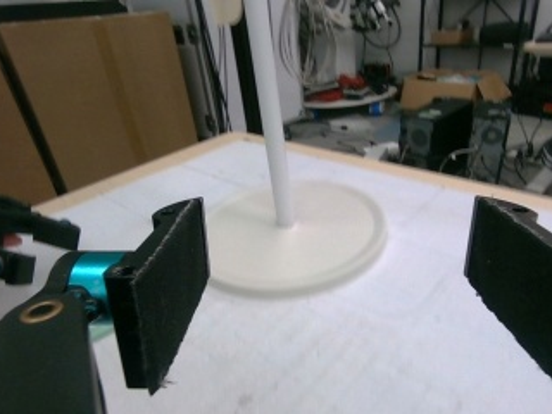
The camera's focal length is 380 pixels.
The estimated depth of pixel (406, 342) from the camera is 25.9 cm.
From the viewpoint of this photo, the white stand seen at (304, 240) is 36.8 cm away.
Seen from the camera, pixel (304, 266) lies at a depth of 33.1 cm.
The camera sees pixel (87, 18) at a depth of 176.9 cm.
The distance from the camera to pixel (18, 278) comes out to 27.6 cm.
Of pixel (119, 156) and pixel (309, 106), the one sitting further away is pixel (309, 106).
